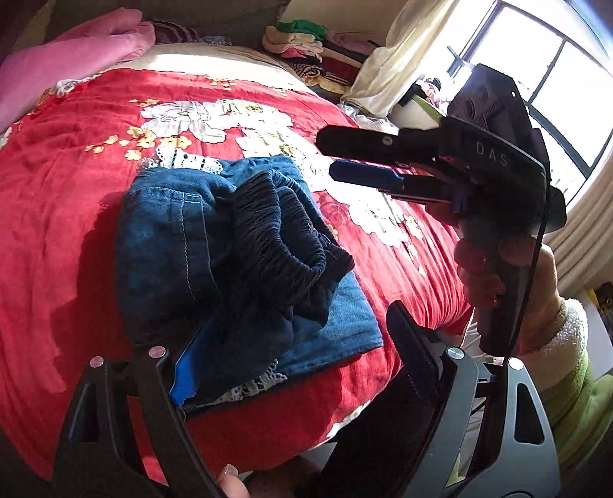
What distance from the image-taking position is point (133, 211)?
126 millimetres

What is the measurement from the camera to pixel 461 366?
5.8 centimetres

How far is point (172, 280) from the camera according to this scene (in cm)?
11.8

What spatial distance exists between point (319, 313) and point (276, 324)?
0.113 feet

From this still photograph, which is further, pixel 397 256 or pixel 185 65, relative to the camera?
pixel 185 65

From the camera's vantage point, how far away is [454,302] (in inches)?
12.61

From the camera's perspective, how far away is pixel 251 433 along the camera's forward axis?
4.94 inches

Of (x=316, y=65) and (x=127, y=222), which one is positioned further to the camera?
(x=316, y=65)

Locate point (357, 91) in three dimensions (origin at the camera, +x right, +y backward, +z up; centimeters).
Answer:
(39.3, -148.4, 115.6)

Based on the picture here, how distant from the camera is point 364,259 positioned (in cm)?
25.9

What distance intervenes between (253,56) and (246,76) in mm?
673

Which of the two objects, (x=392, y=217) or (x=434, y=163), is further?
(x=392, y=217)

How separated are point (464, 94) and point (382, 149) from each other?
0.114m

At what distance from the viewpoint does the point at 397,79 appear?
136.0 cm

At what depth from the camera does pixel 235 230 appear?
0.148m

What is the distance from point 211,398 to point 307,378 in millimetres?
78

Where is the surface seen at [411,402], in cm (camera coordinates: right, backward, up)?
(12.7, -21.5, -19.0)
